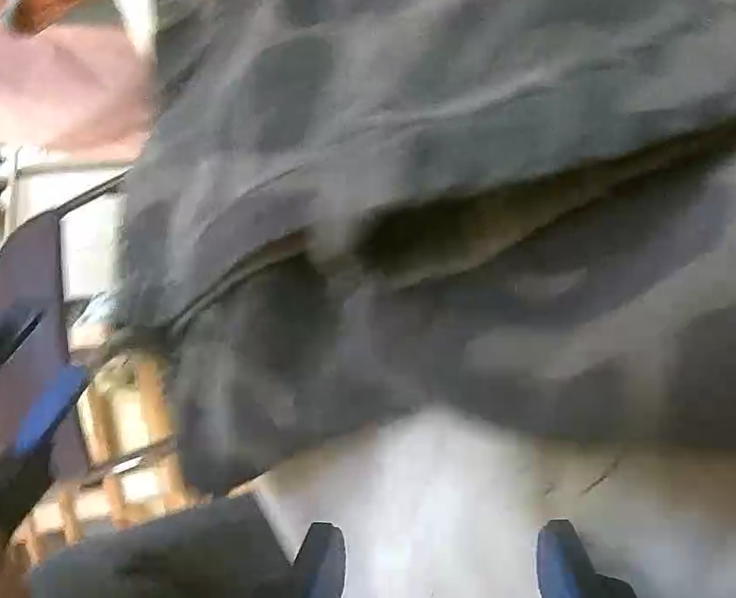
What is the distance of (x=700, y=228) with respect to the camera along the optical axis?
0.304ft

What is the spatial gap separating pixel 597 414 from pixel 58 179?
9.843 ft

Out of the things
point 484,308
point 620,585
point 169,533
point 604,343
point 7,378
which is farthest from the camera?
point 7,378

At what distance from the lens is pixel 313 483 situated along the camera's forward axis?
231mm

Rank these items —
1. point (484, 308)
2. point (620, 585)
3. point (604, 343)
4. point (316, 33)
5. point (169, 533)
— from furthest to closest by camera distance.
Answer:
point (169, 533), point (316, 33), point (484, 308), point (604, 343), point (620, 585)

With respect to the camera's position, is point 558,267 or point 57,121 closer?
point 558,267

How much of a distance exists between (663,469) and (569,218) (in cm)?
6.2

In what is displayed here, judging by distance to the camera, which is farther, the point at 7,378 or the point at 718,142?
the point at 7,378

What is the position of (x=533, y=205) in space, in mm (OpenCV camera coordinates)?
(37, -22, 118)

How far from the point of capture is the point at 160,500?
5.461 feet

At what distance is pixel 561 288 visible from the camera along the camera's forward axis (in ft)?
0.389

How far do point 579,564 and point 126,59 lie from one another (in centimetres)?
88.7

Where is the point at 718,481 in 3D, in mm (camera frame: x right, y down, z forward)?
(74, 36, 90)

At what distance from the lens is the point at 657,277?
0.324 feet

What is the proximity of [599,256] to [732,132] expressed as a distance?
4.1 cm

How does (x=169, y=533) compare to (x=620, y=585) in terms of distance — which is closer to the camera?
(x=620, y=585)

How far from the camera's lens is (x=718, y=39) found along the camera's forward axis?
83 millimetres

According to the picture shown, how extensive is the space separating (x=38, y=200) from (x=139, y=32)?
2.427m

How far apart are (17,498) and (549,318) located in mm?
255

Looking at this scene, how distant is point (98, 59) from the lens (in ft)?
2.340

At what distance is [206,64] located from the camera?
0.292 meters

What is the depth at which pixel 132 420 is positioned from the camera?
1710 mm

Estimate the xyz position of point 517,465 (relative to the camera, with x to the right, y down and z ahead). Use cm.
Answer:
(4.1, 4.5, 13.8)
